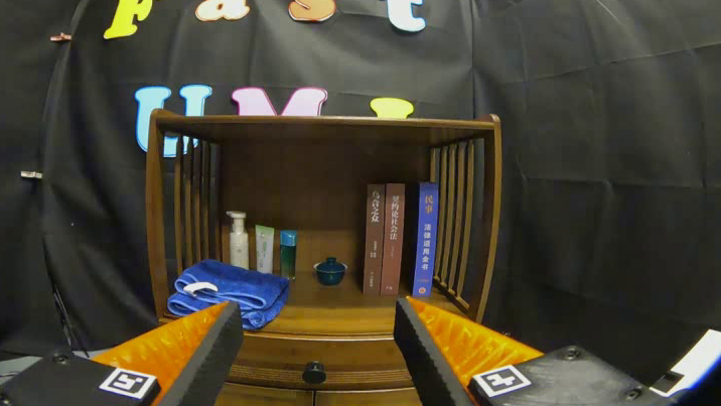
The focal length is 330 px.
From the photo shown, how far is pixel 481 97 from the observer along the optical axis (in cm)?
123.6

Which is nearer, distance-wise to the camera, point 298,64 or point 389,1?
point 298,64

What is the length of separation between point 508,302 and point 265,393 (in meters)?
0.912

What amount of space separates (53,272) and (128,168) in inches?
26.09

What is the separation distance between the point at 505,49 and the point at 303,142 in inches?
39.40

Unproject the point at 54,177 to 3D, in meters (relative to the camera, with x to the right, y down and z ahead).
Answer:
(-1.212, -0.070, 0.895)

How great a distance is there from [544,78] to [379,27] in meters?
0.748

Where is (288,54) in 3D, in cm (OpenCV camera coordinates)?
(-27.5, -66.9, 115.9)

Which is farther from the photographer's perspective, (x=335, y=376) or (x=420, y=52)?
(x=420, y=52)

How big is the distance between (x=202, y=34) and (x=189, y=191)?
38.36 inches

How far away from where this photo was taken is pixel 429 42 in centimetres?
127.2

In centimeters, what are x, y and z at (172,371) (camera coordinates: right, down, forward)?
(-5.6, 6.5, 8.0)

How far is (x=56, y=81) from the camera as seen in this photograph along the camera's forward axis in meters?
0.848

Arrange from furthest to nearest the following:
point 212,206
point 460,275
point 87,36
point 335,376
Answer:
point 87,36 → point 212,206 → point 460,275 → point 335,376

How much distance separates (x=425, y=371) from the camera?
10.1 centimetres

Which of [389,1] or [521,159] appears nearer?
[521,159]

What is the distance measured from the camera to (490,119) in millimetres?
486

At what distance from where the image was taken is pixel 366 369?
470 mm

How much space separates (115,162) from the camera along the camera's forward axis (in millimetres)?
983

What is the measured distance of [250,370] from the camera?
1.481 ft

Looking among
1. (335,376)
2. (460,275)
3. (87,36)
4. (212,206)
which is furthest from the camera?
(87,36)

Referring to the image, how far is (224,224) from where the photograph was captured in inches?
30.06

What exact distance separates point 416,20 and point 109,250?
1762 mm
